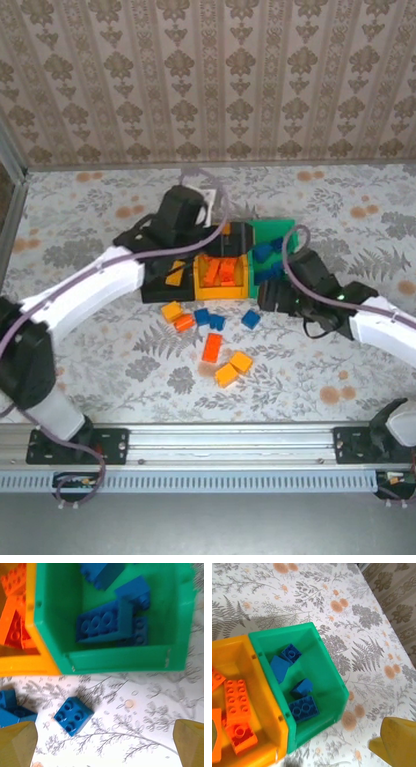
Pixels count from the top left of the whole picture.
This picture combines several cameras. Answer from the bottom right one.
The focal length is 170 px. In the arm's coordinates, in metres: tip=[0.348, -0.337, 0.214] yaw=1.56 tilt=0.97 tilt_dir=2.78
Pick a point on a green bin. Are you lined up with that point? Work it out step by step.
Green bin: pixel (330, 669)
Spot straight below the gripper: (244, 735)
Gap right in the image ≈ 0.120 m
Gap up in the image ≈ 0.102 m
Image right, in the arm's axes = (cos(yaw), sin(yaw)) = (cos(1.56), sin(1.56)) = (0.011, 1.000)
Image up, in the arm's axes = (-sin(yaw), cos(yaw)) = (-1.000, 0.011)
Move = gap right × image right + gap up × image up = 0.120 × (0.011, 1.000) + 0.102 × (-1.000, 0.011) = (-0.101, 0.121) m
Goal = tip + move = (0.348, -0.337) + (-0.101, 0.121) = (0.247, -0.216) m
Distance to move = √((-0.101)² + 0.121²) = 0.158 m
Lined up (within 0.02 m)? 0.158 ≥ 0.02, so no
